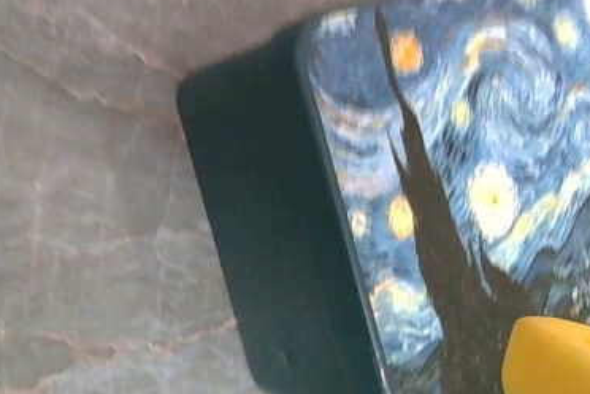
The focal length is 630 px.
(1) Distance of the painted tin box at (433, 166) from the gripper fingertips? [m] No need to be exact.
Solution: 0.11 m
